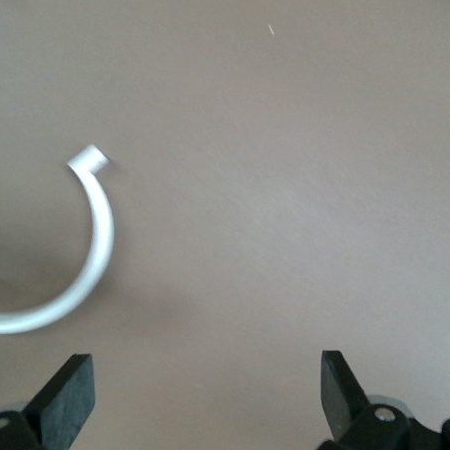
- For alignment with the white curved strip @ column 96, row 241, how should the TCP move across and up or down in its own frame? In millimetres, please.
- Shift 106 millimetres to the left and 25 millimetres up.
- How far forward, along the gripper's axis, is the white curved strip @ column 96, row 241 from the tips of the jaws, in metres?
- 0.164 metres or so.
